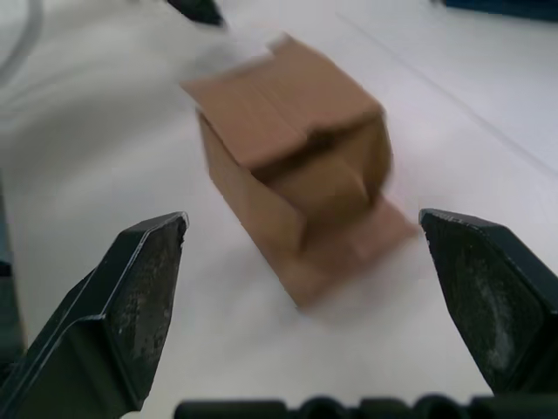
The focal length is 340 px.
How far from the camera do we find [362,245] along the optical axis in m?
0.21

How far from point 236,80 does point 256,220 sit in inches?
3.81

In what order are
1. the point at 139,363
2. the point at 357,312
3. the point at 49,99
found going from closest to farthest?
1. the point at 139,363
2. the point at 357,312
3. the point at 49,99

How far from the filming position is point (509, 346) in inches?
2.53

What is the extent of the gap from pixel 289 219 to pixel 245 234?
53 mm

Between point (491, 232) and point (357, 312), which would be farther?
point (357, 312)

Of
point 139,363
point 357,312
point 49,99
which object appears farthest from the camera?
point 49,99

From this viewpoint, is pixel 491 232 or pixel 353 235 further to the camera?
pixel 353 235

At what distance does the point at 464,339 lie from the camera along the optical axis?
3.14 inches

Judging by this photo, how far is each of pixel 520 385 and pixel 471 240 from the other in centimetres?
2.9

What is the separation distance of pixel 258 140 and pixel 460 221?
132 millimetres

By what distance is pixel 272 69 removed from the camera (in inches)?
9.19

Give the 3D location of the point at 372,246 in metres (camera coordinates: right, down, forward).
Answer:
(0.058, 0.024, 0.212)

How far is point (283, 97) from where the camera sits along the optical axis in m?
0.21

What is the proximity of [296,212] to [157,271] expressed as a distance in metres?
0.10

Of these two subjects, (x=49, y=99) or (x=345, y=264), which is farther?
(x=49, y=99)

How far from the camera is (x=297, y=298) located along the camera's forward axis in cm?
19.7

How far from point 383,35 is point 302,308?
0.30 metres

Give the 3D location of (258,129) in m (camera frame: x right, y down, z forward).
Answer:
(-0.012, -0.045, 0.198)

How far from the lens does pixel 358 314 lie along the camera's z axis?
0.611ft

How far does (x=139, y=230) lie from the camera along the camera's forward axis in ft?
0.25

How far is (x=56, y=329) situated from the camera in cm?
5.5

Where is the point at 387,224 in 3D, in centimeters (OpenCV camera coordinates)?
(7.0, 1.1, 22.0)
